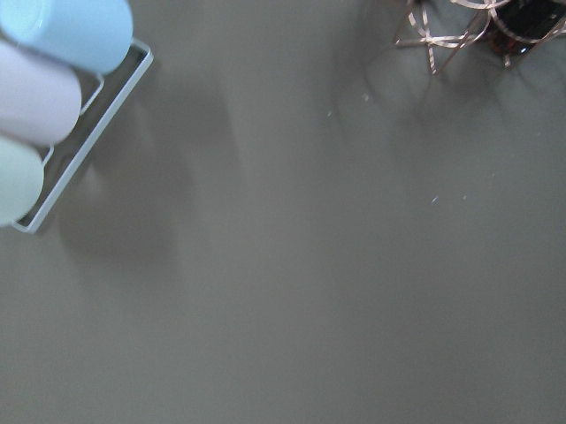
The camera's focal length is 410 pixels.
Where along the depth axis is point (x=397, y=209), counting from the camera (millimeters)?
449 millimeters

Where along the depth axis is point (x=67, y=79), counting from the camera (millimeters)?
369 millimeters

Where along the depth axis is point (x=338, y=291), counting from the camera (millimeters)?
432 millimeters

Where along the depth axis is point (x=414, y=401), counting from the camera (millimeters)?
412 millimeters

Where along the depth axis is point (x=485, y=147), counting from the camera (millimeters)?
465 millimeters

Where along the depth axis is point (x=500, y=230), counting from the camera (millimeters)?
447 millimeters

